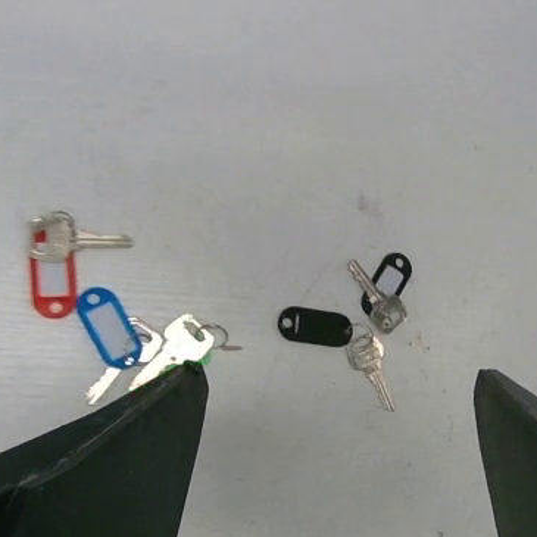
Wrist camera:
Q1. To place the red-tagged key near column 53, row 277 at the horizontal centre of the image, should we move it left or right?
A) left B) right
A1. B)

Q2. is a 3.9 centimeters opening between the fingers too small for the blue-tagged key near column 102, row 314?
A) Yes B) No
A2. B)

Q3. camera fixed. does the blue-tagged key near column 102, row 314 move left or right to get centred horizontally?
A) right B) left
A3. A)

